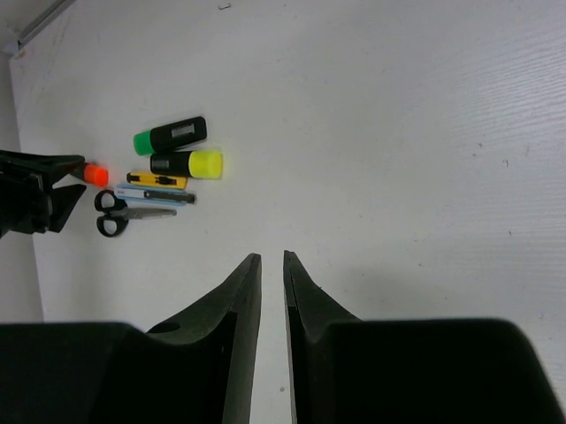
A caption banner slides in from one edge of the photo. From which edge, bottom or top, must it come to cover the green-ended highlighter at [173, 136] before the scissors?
Top.

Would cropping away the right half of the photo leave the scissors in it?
Yes.

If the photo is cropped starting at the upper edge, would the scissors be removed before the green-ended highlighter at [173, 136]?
No.

